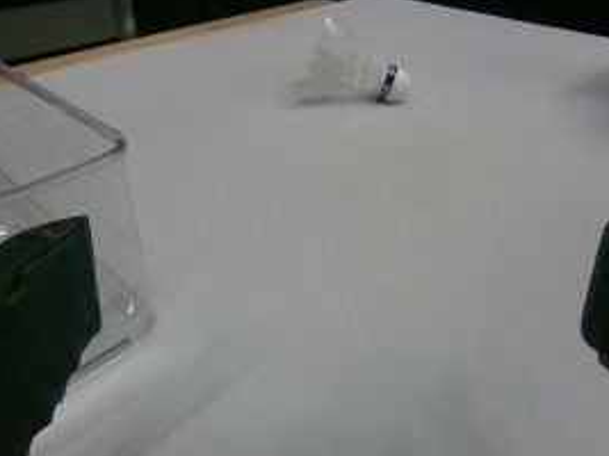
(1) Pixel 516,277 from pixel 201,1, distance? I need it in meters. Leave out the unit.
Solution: 1.562
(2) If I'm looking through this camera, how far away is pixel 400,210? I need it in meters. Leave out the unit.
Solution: 0.262
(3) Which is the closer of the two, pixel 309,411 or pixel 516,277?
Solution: pixel 309,411
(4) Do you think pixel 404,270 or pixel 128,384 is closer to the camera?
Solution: pixel 128,384
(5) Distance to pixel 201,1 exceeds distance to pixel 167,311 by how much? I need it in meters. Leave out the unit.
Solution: 1.336
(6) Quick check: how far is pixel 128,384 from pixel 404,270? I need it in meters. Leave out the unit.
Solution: 0.124
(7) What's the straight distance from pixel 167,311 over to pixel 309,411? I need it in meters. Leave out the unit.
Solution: 0.072
